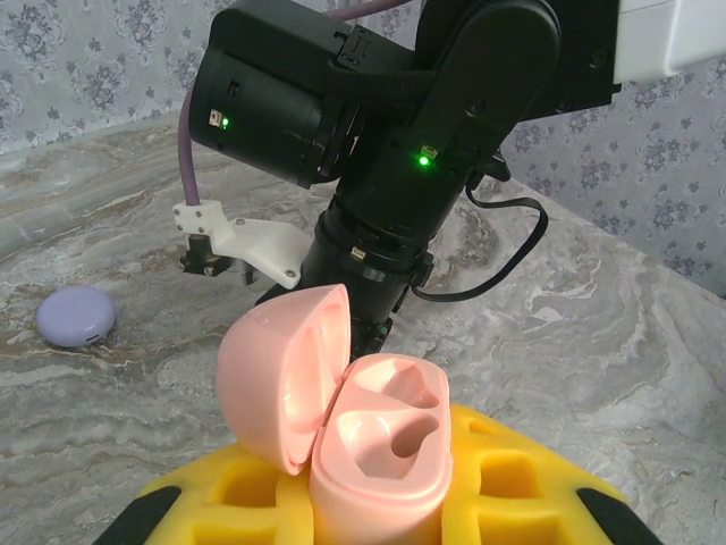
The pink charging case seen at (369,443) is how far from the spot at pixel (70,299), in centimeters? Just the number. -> 33.1
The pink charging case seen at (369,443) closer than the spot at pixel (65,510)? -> yes
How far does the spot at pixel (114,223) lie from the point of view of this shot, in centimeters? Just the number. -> 41.0
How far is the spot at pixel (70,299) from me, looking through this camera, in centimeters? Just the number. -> 32.3
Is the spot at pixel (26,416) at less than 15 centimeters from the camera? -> no
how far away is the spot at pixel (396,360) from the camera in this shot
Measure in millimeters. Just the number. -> 90
